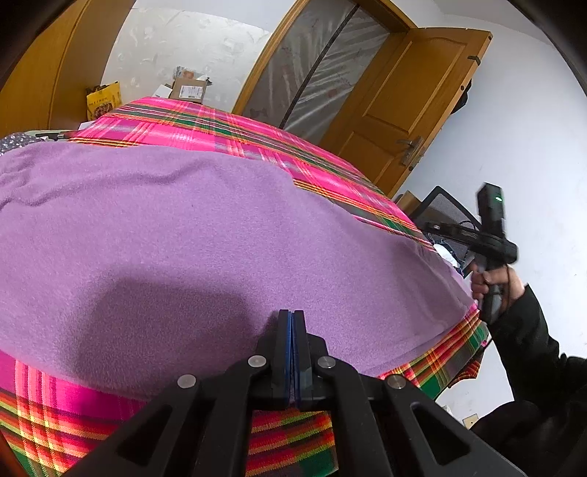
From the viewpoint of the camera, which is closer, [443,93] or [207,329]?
[207,329]

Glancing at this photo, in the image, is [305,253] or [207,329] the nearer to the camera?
[207,329]

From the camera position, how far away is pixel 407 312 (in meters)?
0.19

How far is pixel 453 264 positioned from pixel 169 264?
3.197ft

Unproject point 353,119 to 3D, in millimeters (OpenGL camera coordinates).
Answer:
(461, 1015, -1390)

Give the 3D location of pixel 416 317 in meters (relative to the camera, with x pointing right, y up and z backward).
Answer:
(0.123, -0.059, -0.191)

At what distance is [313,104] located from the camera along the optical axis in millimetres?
1506

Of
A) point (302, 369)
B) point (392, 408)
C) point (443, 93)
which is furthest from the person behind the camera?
point (443, 93)

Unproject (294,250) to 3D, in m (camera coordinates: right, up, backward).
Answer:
(0.003, 0.006, -0.169)

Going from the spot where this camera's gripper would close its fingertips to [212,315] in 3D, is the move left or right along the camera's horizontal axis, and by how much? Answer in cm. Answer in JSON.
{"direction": "left", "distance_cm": 3.9}

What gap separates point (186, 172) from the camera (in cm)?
16.4

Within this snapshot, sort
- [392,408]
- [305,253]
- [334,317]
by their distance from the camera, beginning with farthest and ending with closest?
1. [305,253]
2. [334,317]
3. [392,408]

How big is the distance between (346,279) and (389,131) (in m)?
1.26

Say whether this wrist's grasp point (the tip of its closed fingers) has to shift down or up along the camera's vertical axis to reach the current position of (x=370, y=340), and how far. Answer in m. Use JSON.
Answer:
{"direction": "down", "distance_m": 0.023}

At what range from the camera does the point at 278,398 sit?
6.2 cm

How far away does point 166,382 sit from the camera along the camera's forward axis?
0.07 m

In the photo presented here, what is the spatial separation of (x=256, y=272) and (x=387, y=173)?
113.7 cm

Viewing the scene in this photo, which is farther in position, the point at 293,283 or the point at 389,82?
the point at 389,82

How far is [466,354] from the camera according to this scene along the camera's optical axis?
0.696ft

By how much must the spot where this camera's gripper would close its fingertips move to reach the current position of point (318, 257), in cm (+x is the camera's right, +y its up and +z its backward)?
(2.2, 3.5, -4.8)

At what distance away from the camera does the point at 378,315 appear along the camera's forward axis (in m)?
0.17

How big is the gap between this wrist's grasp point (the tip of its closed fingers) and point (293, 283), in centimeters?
2.4

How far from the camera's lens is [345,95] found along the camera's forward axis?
1499 mm

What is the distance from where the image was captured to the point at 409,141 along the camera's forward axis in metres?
0.89

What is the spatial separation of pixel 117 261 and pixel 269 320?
9.0 cm

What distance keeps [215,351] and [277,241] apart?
0.310 feet

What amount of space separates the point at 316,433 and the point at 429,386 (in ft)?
0.41
